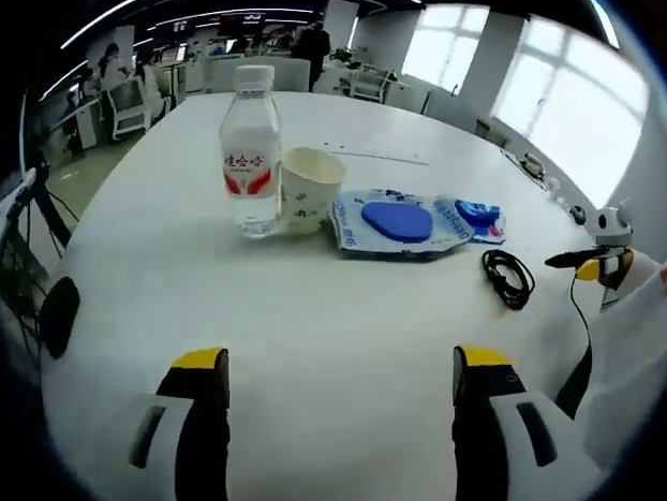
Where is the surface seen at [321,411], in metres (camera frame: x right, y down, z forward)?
(-0.011, 0.125, 0.144)

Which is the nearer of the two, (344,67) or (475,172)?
(475,172)

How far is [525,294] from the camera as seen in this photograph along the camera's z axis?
25.5cm

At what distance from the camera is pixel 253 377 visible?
15.2 centimetres

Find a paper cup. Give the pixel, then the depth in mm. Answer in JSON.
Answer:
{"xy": [310, 187], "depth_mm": 200}

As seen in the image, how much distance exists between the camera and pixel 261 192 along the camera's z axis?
0.193 meters

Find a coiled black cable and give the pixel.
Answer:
[508,277]

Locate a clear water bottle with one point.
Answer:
(250, 146)

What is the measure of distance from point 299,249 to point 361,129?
1.492ft

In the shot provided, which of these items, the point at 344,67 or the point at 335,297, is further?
the point at 344,67

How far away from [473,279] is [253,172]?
0.967 feet

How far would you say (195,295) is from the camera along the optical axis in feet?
0.604

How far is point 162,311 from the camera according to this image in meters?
0.163

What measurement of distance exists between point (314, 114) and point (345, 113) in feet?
0.406

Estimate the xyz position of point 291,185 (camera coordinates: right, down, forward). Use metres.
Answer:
(-0.040, -0.061, 0.204)

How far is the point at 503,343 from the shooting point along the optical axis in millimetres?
207

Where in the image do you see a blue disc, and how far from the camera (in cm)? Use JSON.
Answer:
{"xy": [397, 223], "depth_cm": 28.5}

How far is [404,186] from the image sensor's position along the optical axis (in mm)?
383

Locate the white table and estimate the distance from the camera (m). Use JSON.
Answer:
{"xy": [345, 318], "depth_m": 0.203}

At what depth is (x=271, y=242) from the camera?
0.243m

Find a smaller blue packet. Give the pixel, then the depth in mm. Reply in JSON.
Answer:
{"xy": [476, 218], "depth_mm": 337}

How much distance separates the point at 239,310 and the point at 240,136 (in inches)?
5.77

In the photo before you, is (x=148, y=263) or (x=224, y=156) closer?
(x=224, y=156)
